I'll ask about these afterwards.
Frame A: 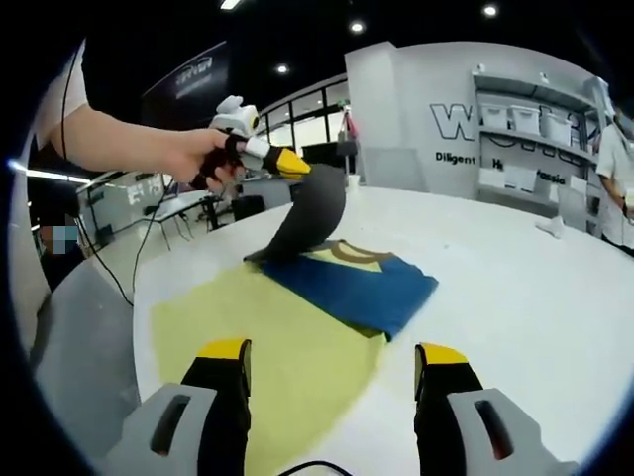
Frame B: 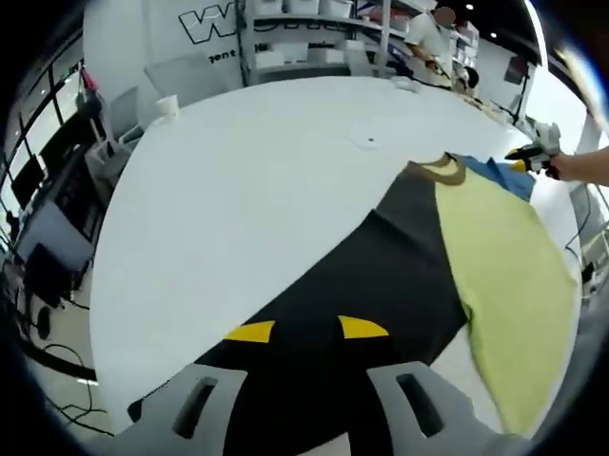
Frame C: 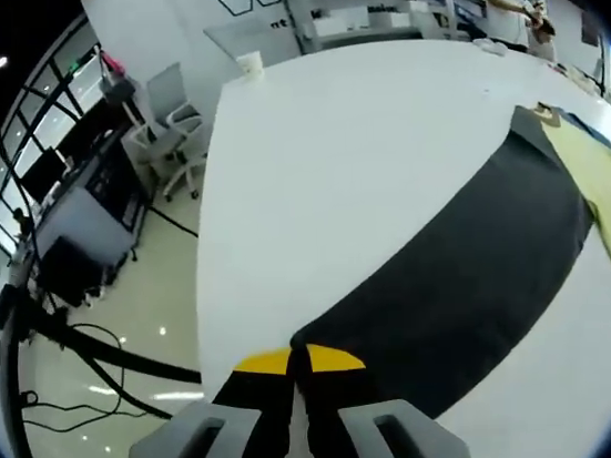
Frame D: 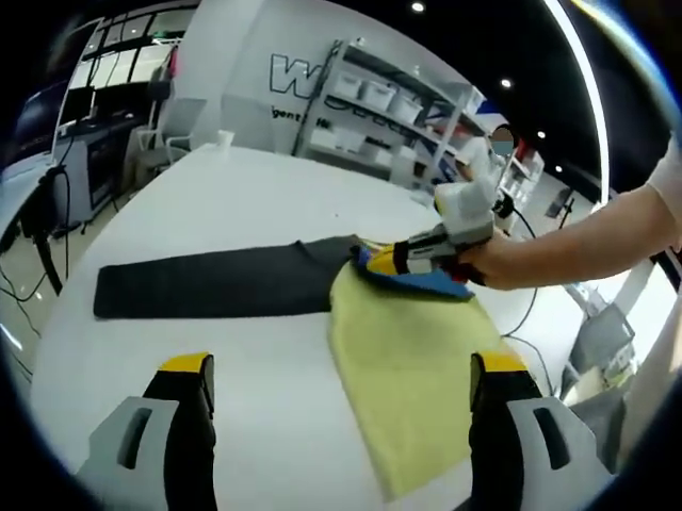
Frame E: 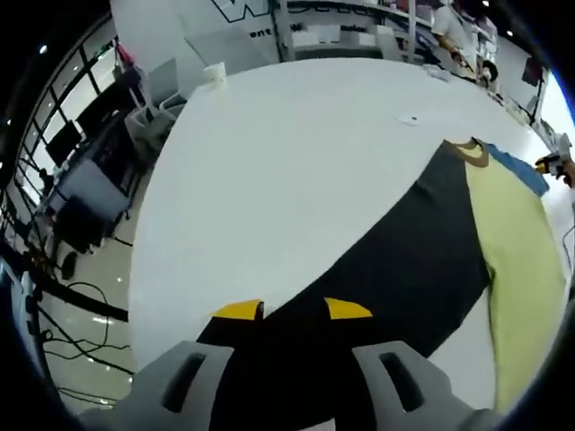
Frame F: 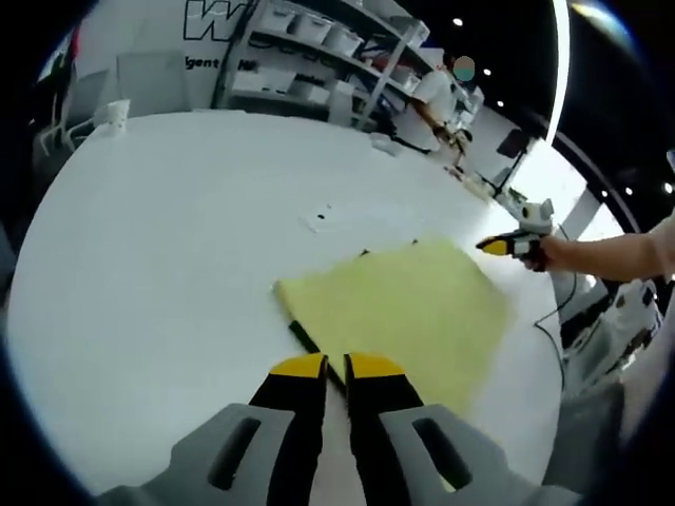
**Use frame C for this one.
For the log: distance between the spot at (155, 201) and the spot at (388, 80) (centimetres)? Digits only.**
216.3

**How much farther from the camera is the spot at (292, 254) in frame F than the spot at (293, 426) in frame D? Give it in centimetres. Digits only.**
8.9

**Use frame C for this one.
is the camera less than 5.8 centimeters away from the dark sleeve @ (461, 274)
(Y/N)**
N

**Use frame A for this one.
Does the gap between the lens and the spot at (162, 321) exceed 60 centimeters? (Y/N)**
N

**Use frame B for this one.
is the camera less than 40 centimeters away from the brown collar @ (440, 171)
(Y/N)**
Y

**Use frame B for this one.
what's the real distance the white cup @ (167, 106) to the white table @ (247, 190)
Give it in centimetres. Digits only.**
49.4

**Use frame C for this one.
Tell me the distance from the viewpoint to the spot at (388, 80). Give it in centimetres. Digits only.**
34.2

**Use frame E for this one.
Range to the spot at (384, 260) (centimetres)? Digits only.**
14.3

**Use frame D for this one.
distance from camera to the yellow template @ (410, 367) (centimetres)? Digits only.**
24.5

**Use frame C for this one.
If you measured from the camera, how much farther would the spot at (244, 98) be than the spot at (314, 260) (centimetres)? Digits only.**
29.3

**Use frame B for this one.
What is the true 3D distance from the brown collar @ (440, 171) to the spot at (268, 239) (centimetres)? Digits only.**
26.5

